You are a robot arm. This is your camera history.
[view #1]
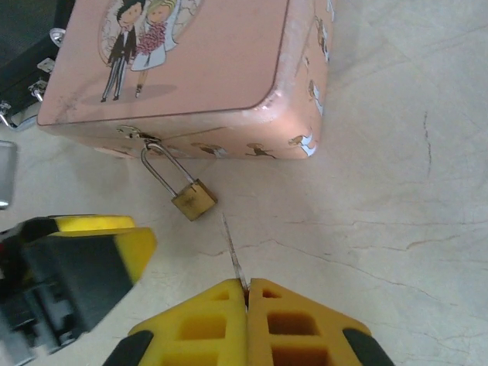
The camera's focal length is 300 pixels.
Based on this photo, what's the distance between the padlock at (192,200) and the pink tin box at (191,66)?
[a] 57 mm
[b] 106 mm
[b] 106 mm
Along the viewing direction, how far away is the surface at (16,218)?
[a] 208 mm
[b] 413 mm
[b] 413 mm
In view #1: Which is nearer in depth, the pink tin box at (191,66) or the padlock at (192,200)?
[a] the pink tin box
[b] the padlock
[a] the pink tin box
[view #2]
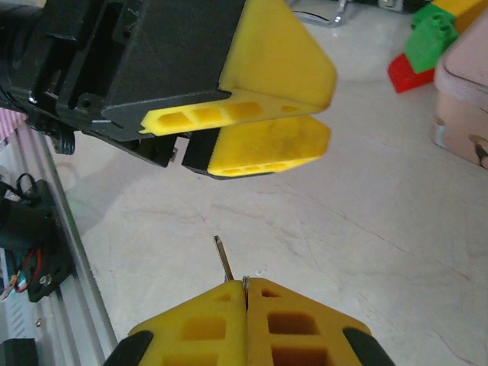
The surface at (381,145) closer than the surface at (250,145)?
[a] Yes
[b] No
[b] No
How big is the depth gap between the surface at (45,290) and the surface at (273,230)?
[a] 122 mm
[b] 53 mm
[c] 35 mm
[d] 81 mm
[d] 81 mm
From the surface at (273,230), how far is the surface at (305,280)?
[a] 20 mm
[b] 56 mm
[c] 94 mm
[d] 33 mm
[b] 56 mm
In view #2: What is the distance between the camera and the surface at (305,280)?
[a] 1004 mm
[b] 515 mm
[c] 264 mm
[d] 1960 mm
[c] 264 mm
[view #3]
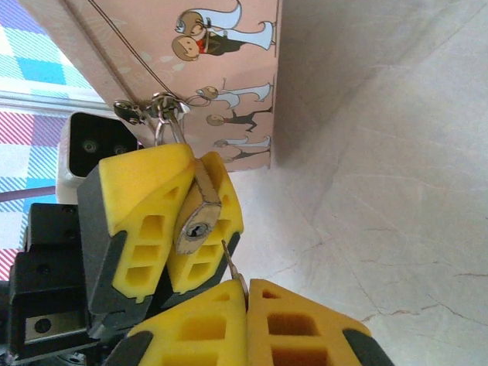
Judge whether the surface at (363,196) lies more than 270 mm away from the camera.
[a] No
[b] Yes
[a] No
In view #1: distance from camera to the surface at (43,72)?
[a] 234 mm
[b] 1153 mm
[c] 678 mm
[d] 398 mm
[d] 398 mm
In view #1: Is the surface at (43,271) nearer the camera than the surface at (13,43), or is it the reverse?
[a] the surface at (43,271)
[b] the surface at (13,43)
[a] the surface at (43,271)
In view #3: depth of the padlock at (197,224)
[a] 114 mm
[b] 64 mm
[a] 114 mm
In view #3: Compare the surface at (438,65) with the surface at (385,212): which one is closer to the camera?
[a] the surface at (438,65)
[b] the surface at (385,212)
[a] the surface at (438,65)
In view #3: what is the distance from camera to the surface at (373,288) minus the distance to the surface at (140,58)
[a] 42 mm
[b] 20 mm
[a] 42 mm
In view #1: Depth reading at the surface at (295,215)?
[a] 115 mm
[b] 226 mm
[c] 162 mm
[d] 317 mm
[b] 226 mm
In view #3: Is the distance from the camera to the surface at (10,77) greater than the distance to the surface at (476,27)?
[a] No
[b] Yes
[b] Yes
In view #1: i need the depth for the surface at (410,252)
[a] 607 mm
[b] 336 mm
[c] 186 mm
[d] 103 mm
[c] 186 mm
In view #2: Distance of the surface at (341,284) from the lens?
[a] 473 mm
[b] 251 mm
[b] 251 mm
